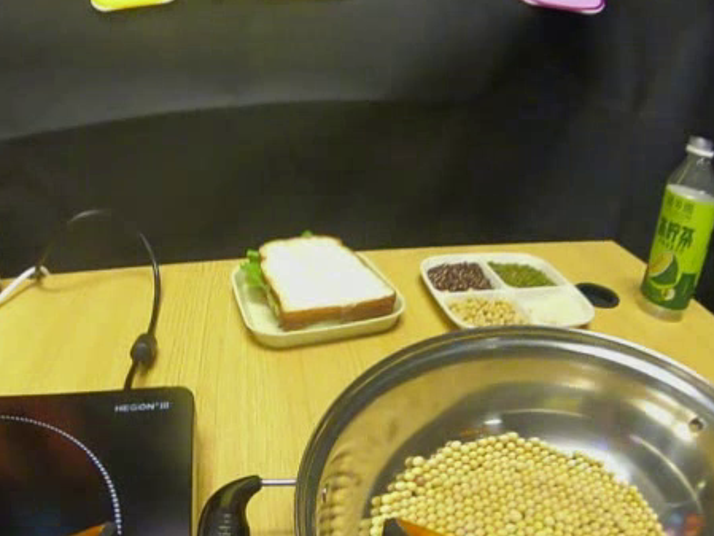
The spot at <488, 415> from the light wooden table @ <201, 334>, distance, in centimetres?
25.5 centimetres
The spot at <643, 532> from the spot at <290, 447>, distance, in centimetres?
22.6 centimetres
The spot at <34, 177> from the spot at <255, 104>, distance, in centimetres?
28.9 centimetres
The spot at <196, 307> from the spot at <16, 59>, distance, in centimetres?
41.7 centimetres
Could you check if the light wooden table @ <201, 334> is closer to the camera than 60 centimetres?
Yes
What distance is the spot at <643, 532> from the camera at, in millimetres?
210 millimetres
